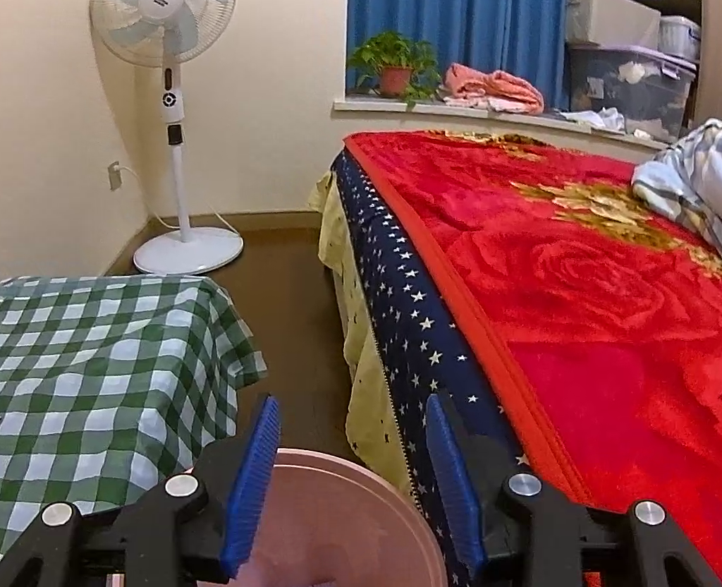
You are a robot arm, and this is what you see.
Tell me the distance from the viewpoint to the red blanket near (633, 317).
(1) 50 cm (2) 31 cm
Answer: 2
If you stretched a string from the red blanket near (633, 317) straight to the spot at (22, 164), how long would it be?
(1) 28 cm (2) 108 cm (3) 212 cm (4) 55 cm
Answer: 2
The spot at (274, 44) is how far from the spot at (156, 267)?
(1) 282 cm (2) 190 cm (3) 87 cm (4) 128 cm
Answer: 3
